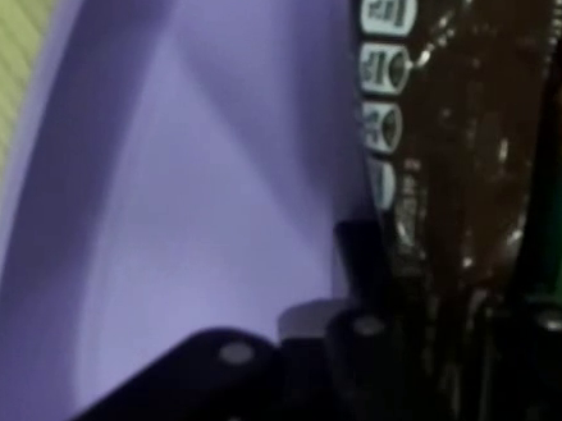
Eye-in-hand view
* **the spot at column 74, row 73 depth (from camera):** 15 cm
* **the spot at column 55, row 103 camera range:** 15 cm
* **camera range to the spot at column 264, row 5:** 16 cm
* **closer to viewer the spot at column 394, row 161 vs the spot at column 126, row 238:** the spot at column 394, row 161
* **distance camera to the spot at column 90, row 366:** 19 cm
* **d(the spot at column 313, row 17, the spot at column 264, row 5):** 1 cm
